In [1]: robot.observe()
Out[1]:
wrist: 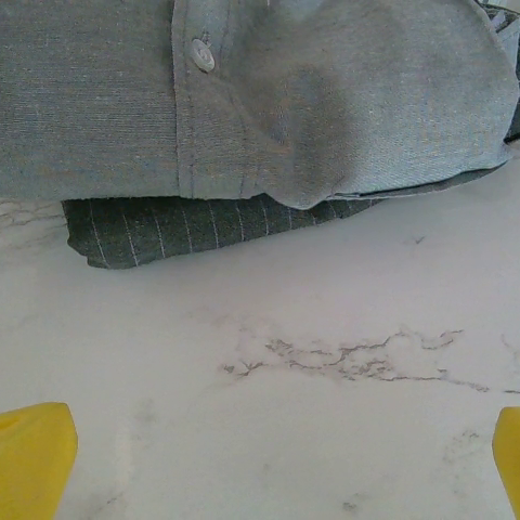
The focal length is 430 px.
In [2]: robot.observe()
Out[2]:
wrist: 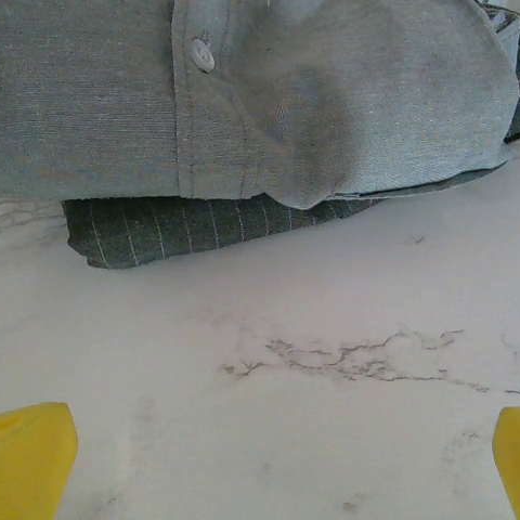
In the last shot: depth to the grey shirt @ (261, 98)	163 mm.
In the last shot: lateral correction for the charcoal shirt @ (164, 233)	Left 51 mm.
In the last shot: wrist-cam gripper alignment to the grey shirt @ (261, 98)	Left 10 mm, up 61 mm.
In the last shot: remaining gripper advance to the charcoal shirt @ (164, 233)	96 mm.
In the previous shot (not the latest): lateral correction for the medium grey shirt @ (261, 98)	Left 10 mm.
